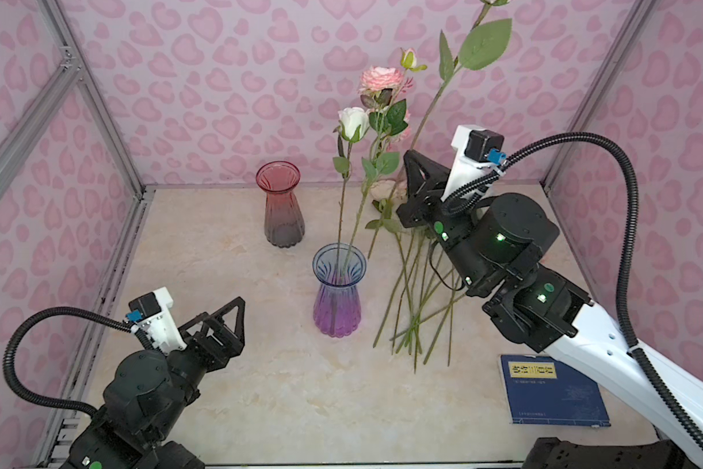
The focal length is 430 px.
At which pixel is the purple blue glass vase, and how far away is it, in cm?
(337, 267), 85.3 cm
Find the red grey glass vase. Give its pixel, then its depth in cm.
(279, 179), 99.5 cm
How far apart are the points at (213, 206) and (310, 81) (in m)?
0.433
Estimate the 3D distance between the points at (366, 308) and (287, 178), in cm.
34.7
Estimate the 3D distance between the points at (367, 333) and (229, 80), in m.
0.669
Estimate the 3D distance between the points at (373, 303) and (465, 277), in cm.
50.0
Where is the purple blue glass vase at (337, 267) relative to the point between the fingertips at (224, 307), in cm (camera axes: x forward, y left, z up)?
17.0, -18.7, 4.4
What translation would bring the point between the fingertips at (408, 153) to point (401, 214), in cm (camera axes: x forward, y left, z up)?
-4.7, 1.8, -8.6
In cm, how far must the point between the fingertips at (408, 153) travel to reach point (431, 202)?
10.5
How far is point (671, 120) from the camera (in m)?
0.841
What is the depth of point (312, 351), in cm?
92.2
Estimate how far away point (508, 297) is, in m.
0.475
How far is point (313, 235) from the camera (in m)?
1.110
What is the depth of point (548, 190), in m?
1.261
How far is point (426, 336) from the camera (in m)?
0.939
